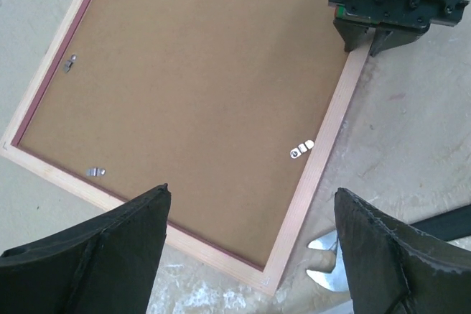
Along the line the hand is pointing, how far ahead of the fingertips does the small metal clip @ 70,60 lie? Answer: 23 cm
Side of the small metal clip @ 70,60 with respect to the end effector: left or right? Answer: left
